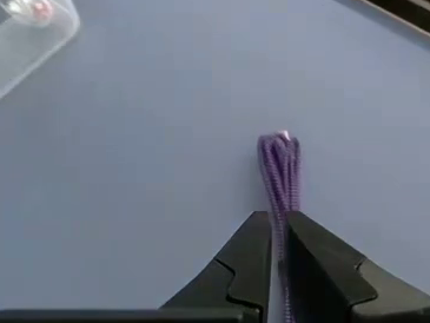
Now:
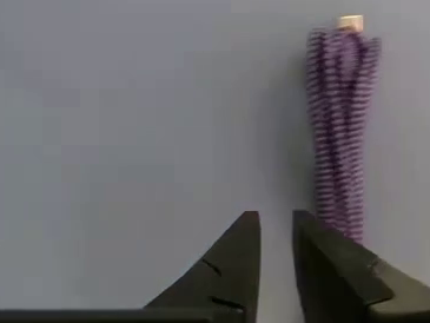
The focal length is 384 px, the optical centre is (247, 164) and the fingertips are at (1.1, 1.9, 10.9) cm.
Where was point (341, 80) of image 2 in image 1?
[280, 159]
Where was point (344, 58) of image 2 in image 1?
[280, 149]
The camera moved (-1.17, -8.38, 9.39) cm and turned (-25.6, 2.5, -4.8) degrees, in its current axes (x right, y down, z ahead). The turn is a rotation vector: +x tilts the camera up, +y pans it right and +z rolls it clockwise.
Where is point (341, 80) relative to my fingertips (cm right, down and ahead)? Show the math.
Match in image 1: (280, 159)
Lens distortion: small
With the camera's turn undone = (280, 159) rotated by (25.6, -2.5, 4.8) degrees = (274, -23)
Disparity in y = -23 - 80 = -103 px
Pixels from centre = -23 - 164 = -187 px
Depth = (focal length * move down - pixels from centre * move ahead) / disparity = (384 * (-8.38) - (-187) * 9.39) / (-103) = (-3217.92 - (-1755.93)) / (-103) = -1461.99 / (-103) = 14.2 cm
Right of the camera = (x - centre x) * depth / focal length = (341 - 247) * 14.2 / 384 = 3.5 cm
Down from the camera = (y - centre y) * depth / focal length = (80 - 164) * 14.2 / 384 = -3.1 cm
Offset = (right, down, depth) - fingertips = (3.5, -3.1, 14.2) - (1.1, 1.9, 10.9) = (2.4, -5.0, 3.3) cm
If I closed now, would that point be between the fingertips? no
